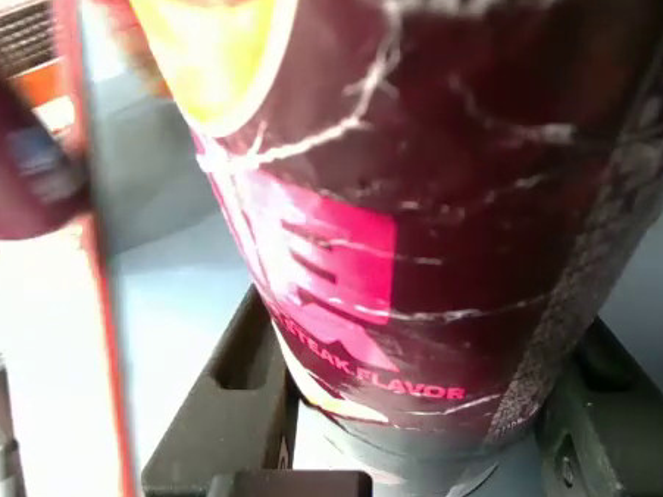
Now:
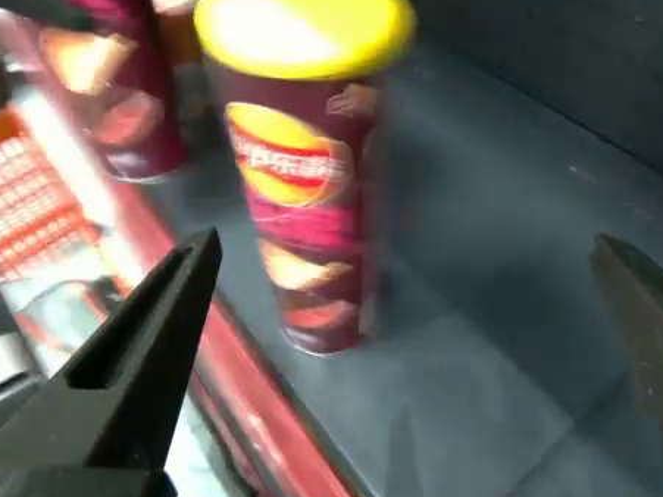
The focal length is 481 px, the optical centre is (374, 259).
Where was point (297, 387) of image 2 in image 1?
out of view
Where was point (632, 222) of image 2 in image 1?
out of view
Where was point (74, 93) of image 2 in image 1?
out of view
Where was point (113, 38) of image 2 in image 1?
out of view
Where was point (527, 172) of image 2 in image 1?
out of view
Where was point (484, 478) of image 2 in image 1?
out of view
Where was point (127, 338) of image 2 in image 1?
on the gripper
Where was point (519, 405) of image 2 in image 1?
out of view
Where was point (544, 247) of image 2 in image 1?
out of view
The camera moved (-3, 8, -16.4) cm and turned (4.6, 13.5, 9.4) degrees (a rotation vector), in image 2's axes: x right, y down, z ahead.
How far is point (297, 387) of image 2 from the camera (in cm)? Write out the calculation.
Match in image 1: out of view, so can't triangulate
Depth by eye: about 30.1 cm
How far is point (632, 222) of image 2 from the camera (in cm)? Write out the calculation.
Match in image 1: out of view, so can't triangulate
Depth by eye: about 38.1 cm
